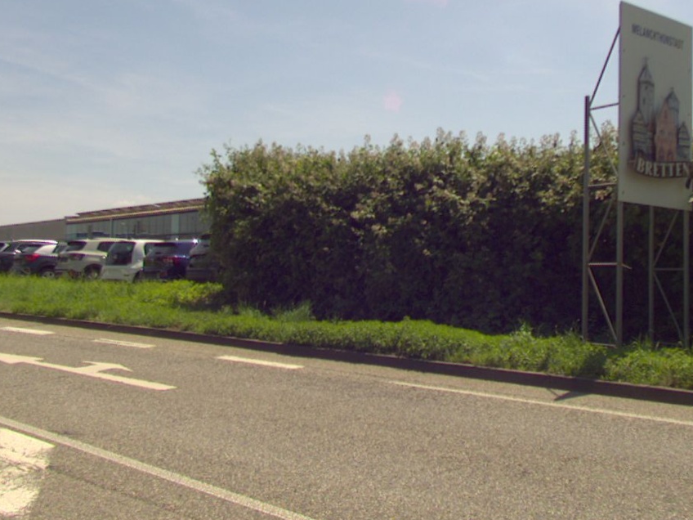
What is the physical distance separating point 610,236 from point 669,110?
2.05 metres

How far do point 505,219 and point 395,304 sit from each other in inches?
84.6

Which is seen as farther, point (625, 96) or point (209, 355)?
point (209, 355)

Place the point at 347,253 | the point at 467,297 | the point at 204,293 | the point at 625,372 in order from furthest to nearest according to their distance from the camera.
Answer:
1. the point at 204,293
2. the point at 347,253
3. the point at 467,297
4. the point at 625,372

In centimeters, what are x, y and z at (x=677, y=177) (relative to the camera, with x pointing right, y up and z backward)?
(402, 97, -991)

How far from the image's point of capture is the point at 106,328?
14.3 m

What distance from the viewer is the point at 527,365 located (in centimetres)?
881

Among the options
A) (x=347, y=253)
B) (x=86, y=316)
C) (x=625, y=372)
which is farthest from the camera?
(x=86, y=316)

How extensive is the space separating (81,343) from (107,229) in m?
43.4

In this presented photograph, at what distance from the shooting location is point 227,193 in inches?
650

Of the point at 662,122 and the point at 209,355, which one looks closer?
the point at 662,122

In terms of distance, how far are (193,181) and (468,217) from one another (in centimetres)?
715

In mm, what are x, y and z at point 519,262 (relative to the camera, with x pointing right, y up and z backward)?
(2551, -24, -12015)

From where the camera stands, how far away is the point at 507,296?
11.9 m

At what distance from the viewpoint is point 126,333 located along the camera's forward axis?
13.6m

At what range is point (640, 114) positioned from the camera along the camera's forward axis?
31.5ft

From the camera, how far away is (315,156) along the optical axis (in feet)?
51.8

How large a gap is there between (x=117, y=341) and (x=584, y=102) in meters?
8.29

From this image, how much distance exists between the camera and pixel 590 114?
385 inches

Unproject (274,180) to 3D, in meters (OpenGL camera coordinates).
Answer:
(-1.35, 1.45, -15.25)

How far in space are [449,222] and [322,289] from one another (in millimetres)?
2631

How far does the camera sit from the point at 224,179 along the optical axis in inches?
656

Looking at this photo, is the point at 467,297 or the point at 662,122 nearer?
the point at 662,122
